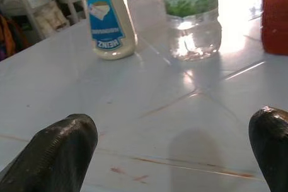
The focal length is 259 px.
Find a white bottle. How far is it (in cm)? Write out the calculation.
Position in the image: (108, 19)
Opposite edges: (85, 13), (127, 5)
Size in pixels = sqrt((127 - 85)^2 + (13 - 5)^2) = 43 px
Real size: about 5.3 cm
Depth = focal length * real size / size in pixels = 259 * 5.3 / 43 = 31.9 cm
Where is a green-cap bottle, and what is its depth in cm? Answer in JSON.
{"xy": [193, 6], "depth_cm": 27.0}
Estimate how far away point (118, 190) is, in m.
0.17
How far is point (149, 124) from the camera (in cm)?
21.6
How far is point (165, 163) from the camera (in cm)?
17.5
